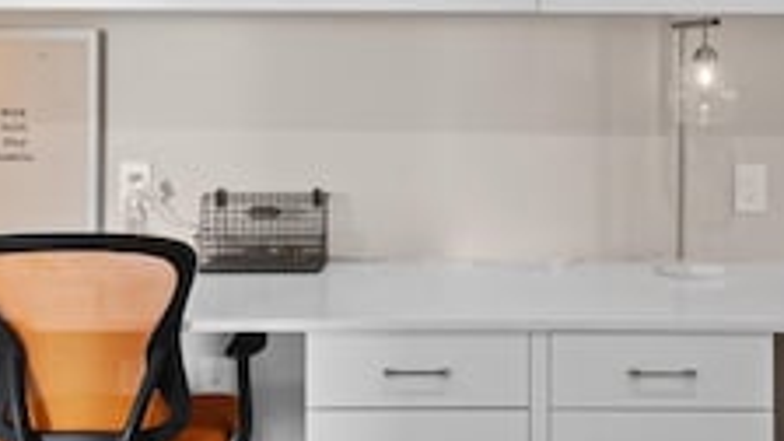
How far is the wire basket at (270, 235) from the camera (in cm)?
306.6
